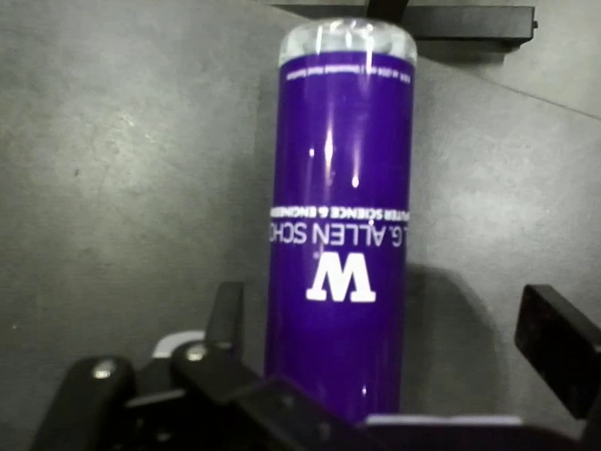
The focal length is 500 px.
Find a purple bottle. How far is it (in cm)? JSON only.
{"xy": [342, 153], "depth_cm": 15.0}
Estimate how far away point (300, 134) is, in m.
0.156
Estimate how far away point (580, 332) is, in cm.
12.7
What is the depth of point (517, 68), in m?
1.031
